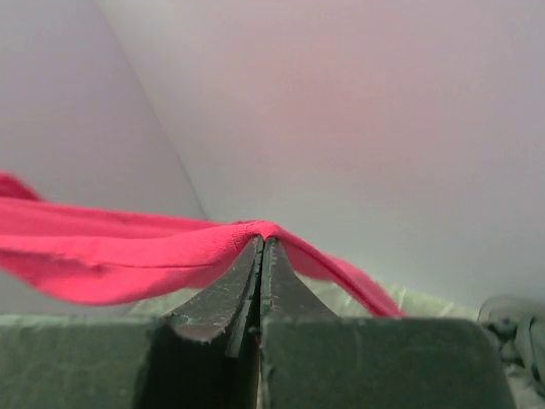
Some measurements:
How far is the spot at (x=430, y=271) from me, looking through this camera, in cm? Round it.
73 cm.

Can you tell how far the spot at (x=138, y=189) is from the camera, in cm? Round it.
96 cm.

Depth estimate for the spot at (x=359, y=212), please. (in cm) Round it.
74 cm.

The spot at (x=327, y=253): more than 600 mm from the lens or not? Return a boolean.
True

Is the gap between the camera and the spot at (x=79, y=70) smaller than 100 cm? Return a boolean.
True

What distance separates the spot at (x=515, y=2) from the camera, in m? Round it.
0.39 m.

